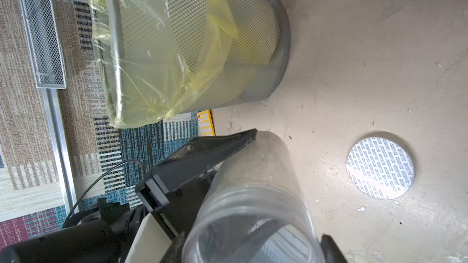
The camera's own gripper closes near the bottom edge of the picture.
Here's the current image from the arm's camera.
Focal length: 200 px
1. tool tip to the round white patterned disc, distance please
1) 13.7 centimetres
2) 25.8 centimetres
2
